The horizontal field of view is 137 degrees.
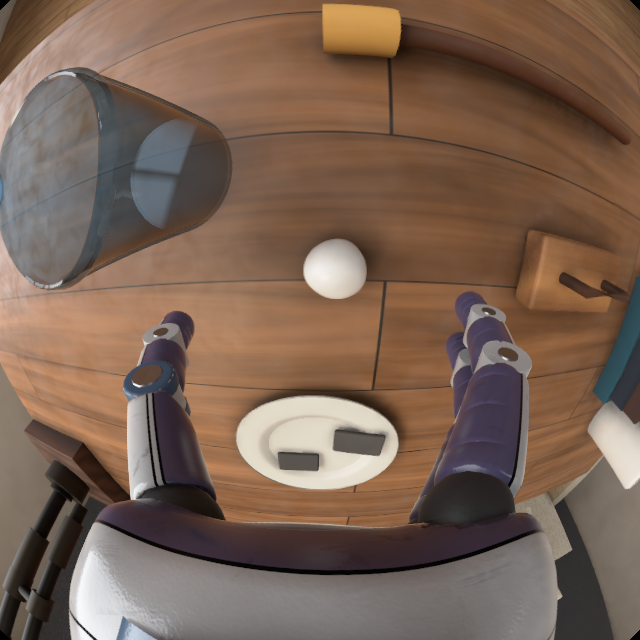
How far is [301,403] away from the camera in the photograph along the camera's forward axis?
221mm

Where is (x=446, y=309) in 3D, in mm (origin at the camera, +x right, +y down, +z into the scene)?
(97, -8, 191)

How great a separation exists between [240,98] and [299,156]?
0.059 meters

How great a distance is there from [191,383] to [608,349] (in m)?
0.509

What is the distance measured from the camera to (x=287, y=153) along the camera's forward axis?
14.5 cm

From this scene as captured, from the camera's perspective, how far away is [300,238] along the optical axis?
0.560 ft

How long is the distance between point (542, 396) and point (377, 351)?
235 millimetres

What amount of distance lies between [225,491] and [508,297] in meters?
0.438

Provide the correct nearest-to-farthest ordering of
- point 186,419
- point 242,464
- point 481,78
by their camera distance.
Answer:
point 186,419 → point 481,78 → point 242,464

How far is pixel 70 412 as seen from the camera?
0.286m

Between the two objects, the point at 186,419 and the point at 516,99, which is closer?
the point at 186,419

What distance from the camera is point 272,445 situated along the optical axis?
26.1 centimetres

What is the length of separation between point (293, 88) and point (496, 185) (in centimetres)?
15.2

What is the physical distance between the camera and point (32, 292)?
0.190m

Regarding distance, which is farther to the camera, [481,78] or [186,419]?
[481,78]

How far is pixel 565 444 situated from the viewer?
299 mm

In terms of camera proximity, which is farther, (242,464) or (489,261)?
(242,464)

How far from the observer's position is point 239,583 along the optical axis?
0.060ft

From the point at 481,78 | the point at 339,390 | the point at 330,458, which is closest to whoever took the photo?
the point at 481,78

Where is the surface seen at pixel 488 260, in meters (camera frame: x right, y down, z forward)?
(0.127, -0.045, 0.171)

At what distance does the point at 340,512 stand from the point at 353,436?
0.758ft

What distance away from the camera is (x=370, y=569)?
0.021 metres

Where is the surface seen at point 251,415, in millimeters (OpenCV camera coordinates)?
(-63, 88, 231)
